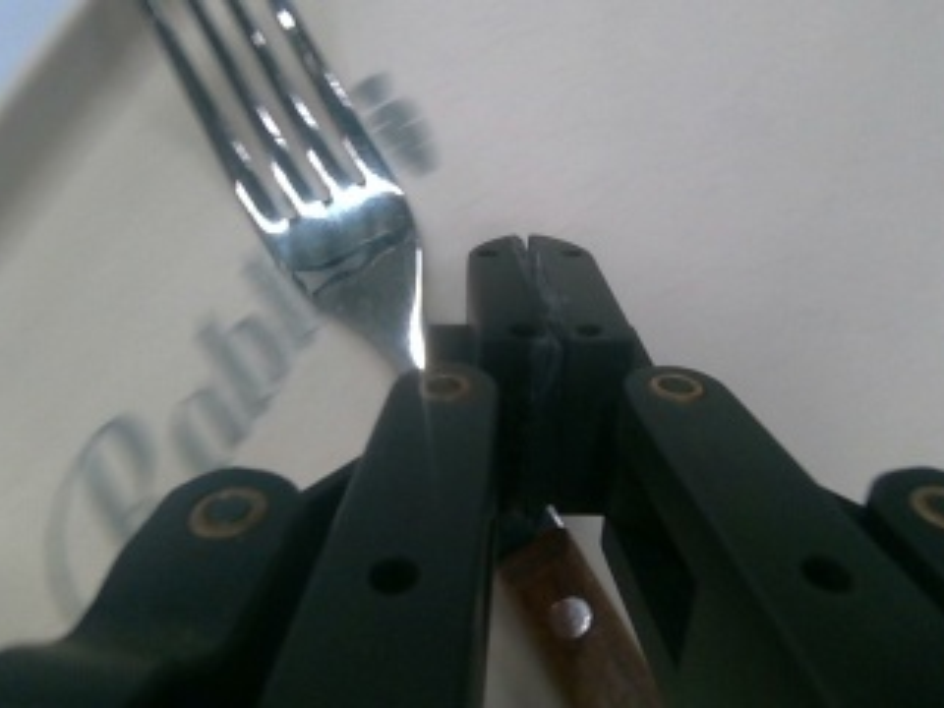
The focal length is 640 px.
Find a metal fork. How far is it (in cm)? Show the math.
Pixel: (323, 199)
Opposite edges: (242, 207), (368, 135)
Size in the image = √((368 - 242)² + (207 - 135)²) = 145 px
Real size ≈ 2.5 cm
Depth = focal length × real size / size in the image = 640 × 2.5 / 145 = 11.0 cm
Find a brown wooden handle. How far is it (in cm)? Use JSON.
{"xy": [597, 662], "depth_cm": 9.5}
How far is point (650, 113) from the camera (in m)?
0.115
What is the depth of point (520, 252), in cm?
10.9
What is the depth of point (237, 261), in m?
0.108
